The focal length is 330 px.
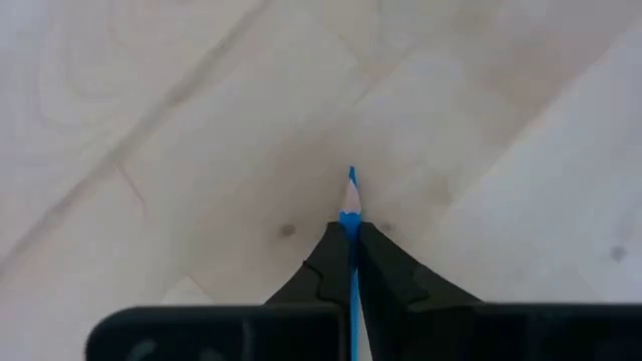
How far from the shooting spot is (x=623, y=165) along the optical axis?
0.12 metres

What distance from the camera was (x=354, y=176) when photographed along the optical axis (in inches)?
4.46

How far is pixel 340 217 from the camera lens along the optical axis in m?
0.11

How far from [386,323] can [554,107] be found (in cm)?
10.2

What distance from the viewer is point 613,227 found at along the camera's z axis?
0.391 feet

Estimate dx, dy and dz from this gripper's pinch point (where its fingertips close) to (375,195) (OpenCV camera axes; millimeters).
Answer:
(8, -15, 5)

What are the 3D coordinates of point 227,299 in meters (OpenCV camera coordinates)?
(-0.034, 0.041, 0.114)

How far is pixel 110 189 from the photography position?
111 millimetres

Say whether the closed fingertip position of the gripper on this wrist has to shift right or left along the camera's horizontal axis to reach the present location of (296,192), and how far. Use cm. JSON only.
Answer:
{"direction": "left", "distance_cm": 2.0}

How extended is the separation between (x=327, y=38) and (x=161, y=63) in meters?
0.06

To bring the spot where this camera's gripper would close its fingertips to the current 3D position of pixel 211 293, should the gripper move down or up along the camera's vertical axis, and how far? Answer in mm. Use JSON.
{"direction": "down", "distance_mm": 20}

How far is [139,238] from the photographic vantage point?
11.2 centimetres

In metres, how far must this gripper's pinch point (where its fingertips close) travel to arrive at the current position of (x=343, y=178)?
0.02

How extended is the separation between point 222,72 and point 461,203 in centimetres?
9.6

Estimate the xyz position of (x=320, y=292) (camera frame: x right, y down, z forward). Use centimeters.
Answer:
(-0.1, 2.1, 6.2)

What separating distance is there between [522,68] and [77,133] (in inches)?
6.15

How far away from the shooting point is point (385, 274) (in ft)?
0.23

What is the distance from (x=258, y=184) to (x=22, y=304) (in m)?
0.09

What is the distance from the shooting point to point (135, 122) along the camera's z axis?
0.11 m

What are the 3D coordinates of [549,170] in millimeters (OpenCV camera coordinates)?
(82, -4, 117)

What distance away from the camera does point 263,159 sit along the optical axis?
0.11 m

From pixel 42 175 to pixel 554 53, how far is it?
0.603ft
